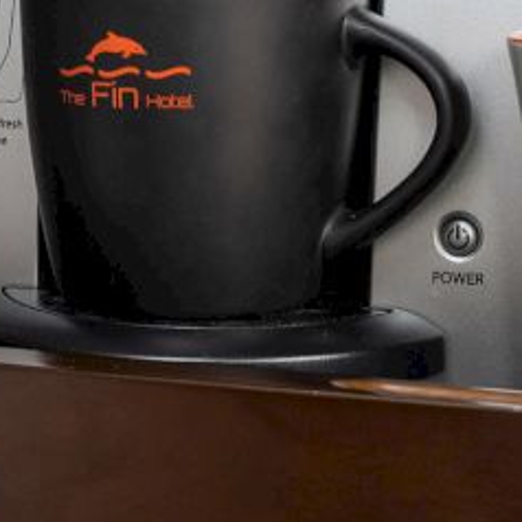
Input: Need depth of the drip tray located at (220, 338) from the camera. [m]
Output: 0.822 m
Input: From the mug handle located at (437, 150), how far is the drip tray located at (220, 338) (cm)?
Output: 8.2 cm
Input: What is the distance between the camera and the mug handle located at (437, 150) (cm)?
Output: 84.7 cm
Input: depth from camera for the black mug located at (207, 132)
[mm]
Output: 825 mm
